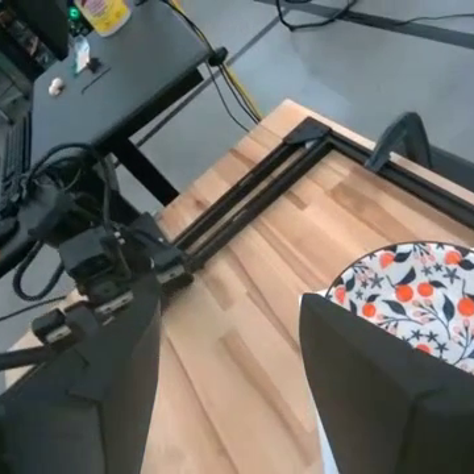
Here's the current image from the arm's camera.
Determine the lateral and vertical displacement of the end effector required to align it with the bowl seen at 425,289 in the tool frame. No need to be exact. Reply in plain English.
Go 16cm to the right and 8cm down.
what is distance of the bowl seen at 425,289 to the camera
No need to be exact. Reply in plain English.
The depth is 30cm.
